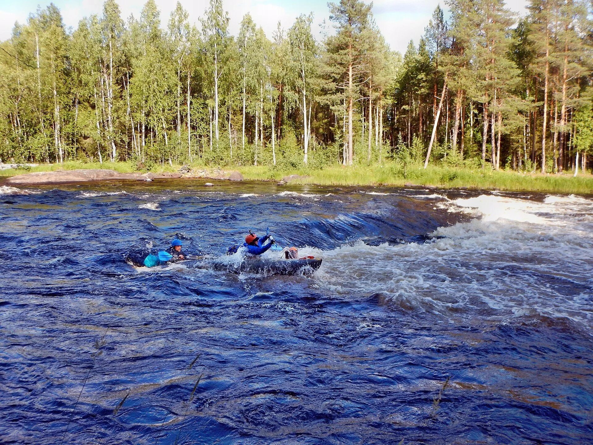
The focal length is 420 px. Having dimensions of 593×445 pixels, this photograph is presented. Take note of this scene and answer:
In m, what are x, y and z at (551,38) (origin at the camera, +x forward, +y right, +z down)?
(33.62, 20.34, -14.68)

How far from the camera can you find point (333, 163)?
36.8 meters

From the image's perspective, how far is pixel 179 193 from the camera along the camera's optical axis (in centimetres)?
2350

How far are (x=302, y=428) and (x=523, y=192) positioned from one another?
26.3 metres

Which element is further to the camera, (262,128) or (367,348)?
(262,128)

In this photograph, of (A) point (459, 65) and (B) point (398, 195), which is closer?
(B) point (398, 195)

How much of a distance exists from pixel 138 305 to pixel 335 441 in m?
4.78

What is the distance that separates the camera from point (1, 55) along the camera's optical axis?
39.4m

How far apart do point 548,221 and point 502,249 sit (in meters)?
5.81

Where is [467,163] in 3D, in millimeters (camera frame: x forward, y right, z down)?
(34844, 14087, -4883)

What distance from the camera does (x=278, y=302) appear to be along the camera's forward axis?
8102 millimetres

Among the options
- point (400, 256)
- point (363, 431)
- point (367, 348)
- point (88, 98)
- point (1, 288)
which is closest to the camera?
point (363, 431)

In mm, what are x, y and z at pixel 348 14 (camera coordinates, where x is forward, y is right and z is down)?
(35750, 4382, -17619)

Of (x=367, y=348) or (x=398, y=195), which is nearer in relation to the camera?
(x=367, y=348)

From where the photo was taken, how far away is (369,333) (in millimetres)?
6660

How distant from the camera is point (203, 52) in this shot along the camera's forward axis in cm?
4153

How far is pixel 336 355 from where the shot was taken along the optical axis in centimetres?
587

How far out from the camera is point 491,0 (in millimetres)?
33438

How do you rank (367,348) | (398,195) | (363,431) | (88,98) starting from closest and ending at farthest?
(363,431)
(367,348)
(398,195)
(88,98)

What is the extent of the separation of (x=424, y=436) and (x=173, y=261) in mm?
7701

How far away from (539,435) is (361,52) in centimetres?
3622

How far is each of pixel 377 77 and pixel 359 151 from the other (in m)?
6.89

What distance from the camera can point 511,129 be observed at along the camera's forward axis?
36.2 m
